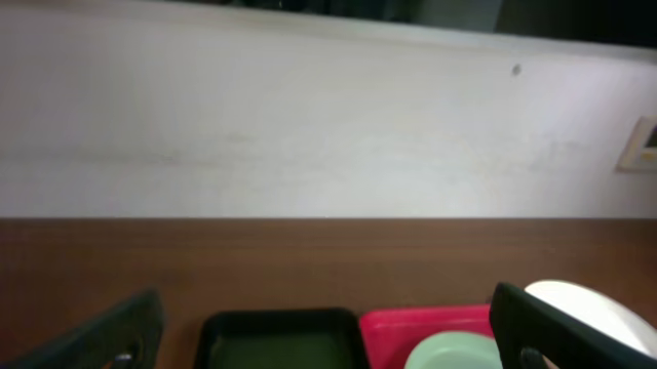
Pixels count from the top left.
wrist frame vert delta from the gripper's centerline to the red tray located at (395, 329):
Down: 0.302 m
jaw tips to the red tray located at (395, 329) forward along the gripper's pointing direction:
0.247 m
the red tray located at (395, 329) left-right relation to gripper:
Right
